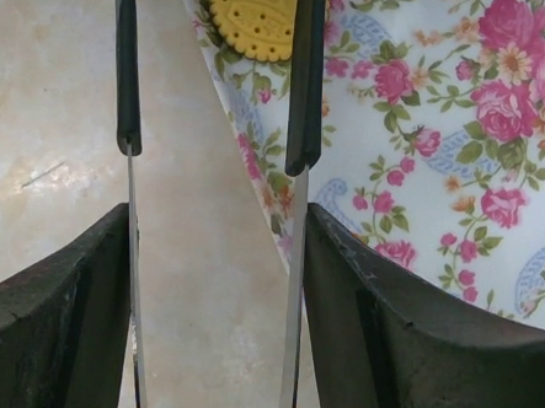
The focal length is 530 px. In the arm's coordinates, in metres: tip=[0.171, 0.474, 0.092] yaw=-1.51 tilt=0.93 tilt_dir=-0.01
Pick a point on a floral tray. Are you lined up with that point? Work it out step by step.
Floral tray: at (535, 168)
Going straight down, the gripper lands at: (206, 200)
Gap right in the picture ≈ 0.143 m
Gap up in the picture ≈ 0.014 m
Picture right, in the arm's axes = (cos(yaw), sin(yaw)) = (cos(-1.51), sin(-1.51)) = (0.061, -0.998)
Picture up, in the arm's axes = (-sin(yaw), cos(yaw)) = (0.998, 0.061)
Move = gap right · picture right + gap up · picture up = 0.143 · (0.061, -0.998) + 0.014 · (0.998, 0.061) = (0.023, -0.142) m
Goal = tip + move = (0.171, 0.474) + (0.023, -0.142) = (0.194, 0.332) m
Length of the move = √(0.023² + (-0.142)²) = 0.144 m
Lined up (within 0.02 m)? 0.144 ≥ 0.02, so no
